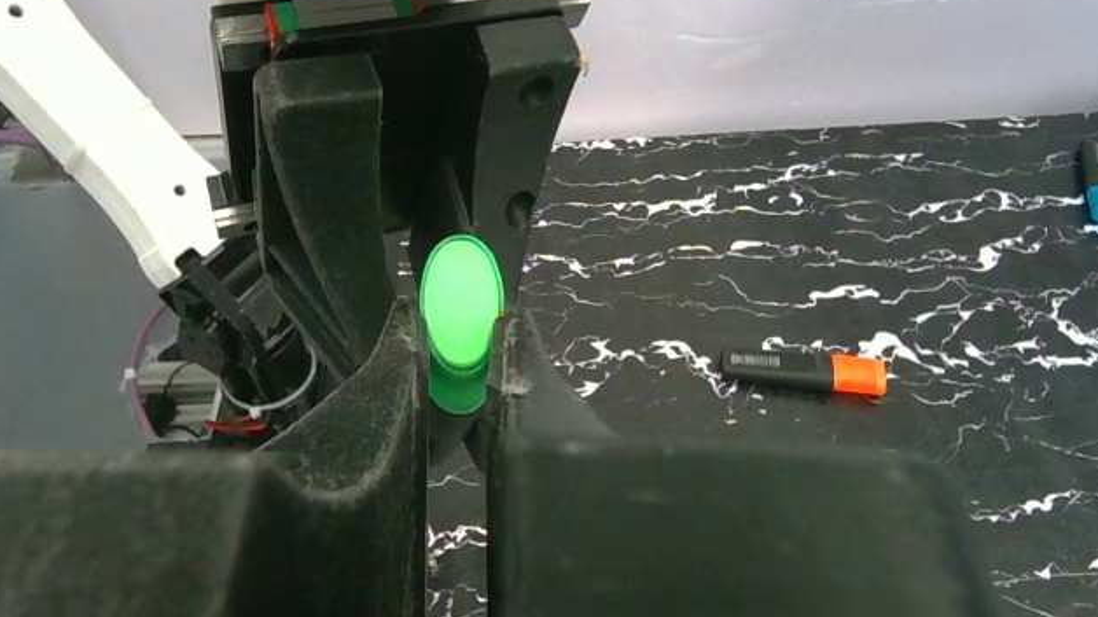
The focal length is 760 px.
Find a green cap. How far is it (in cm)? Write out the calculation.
Location: (460, 278)
Opposite edges: (427, 324), (493, 324)
Size in pixels = 493 - 427 = 66 px
Physical size: about 1.1 cm
Distance from the camera = focal length * physical size / size in pixels = 760 * 1.1 / 66 = 12.7 cm
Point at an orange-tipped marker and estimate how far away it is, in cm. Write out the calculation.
Location: (815, 373)
Opposite edges: (720, 364), (888, 378)
Size in pixels = sqrt((888 - 720)^2 + (378 - 364)^2) = 169 px
Physical size: about 10.4 cm
Distance from the camera = focal length * physical size / size in pixels = 760 * 10.4 / 169 = 46.8 cm
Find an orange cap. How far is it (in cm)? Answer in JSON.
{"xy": [861, 374], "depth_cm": 48.8}
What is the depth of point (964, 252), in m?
0.569
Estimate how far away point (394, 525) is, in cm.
6.0
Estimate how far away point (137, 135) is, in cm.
41.0
